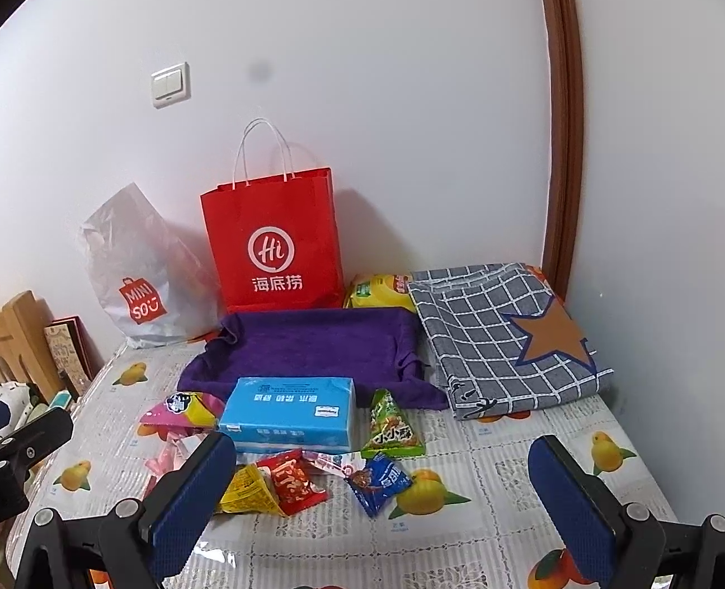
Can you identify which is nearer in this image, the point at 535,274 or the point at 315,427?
the point at 315,427

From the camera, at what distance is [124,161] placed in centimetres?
60.1

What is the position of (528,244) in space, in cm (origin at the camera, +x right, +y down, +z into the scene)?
(37.2, -12.1, 71.4)

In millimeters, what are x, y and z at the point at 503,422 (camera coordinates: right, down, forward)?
(181, 161, 396)

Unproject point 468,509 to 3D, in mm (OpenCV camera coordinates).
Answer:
(107, 217, 289)

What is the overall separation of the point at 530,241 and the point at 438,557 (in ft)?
2.19

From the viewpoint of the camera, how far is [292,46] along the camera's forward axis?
1.752 ft

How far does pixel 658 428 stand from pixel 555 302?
0.29 m

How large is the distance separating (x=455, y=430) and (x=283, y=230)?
16.20 inches

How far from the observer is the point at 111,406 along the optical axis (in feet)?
1.50

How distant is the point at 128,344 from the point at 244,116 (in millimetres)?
530

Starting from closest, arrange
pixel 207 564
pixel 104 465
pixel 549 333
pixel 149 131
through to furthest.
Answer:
pixel 207 564 < pixel 104 465 < pixel 549 333 < pixel 149 131

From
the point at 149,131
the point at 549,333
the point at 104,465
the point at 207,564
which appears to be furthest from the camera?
the point at 149,131

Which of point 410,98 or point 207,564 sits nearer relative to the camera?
point 207,564

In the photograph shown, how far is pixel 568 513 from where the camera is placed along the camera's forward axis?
6.7cm

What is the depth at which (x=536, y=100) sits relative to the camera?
575 millimetres

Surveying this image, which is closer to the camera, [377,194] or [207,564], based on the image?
[207,564]

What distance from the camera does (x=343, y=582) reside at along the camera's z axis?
23.2cm

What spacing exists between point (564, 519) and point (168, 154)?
804mm

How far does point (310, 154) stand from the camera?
0.63 meters

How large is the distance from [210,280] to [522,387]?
1.944 feet

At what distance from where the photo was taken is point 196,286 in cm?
60.9

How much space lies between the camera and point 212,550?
256 millimetres
